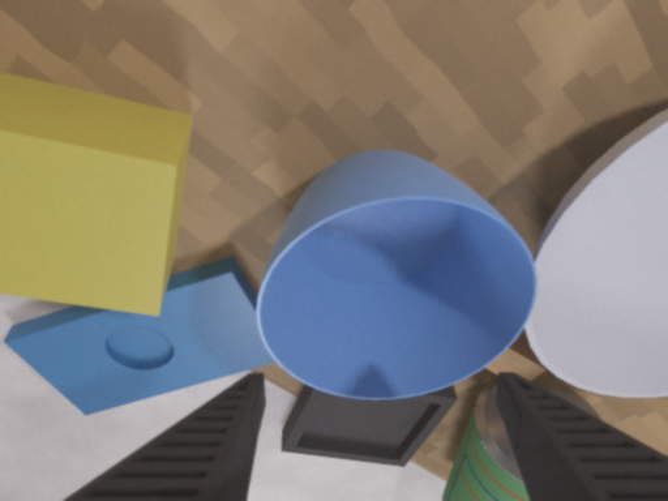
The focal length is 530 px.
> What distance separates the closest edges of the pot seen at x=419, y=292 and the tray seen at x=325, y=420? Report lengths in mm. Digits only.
50
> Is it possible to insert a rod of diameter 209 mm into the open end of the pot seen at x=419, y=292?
No
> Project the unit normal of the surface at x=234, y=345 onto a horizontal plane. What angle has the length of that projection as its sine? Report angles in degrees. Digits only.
0
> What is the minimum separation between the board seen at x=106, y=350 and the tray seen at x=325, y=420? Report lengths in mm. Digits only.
20
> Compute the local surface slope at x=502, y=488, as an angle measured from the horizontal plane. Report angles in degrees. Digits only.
47
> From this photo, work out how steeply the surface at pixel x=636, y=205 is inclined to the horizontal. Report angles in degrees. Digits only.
0
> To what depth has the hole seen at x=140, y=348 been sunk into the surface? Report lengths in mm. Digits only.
5
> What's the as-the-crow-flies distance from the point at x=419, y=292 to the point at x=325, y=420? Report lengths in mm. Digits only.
118
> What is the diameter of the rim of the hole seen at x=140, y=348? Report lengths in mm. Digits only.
33
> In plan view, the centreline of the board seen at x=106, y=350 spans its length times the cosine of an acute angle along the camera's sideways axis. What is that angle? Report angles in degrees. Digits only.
19
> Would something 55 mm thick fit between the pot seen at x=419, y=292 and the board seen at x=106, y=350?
No
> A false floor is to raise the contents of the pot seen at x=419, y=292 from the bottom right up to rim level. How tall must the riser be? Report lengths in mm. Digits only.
56
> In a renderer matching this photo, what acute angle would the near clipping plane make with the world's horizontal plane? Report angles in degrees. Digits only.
39
